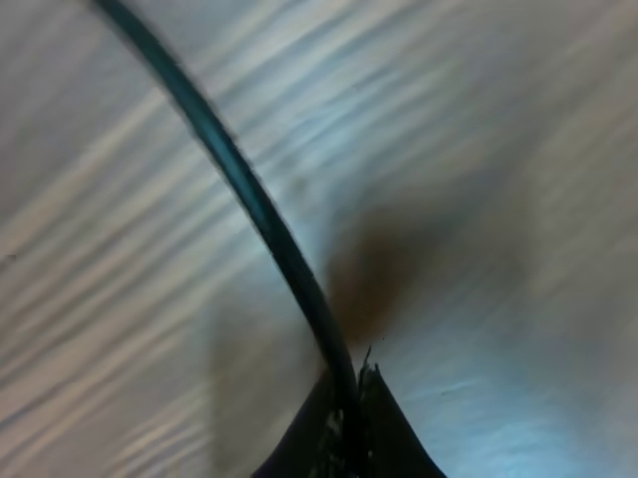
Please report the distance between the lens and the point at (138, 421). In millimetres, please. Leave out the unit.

127

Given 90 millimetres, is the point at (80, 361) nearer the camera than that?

no

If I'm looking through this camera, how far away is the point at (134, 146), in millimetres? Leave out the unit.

117

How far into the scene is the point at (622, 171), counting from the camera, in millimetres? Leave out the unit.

105

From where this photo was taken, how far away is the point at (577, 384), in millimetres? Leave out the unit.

111

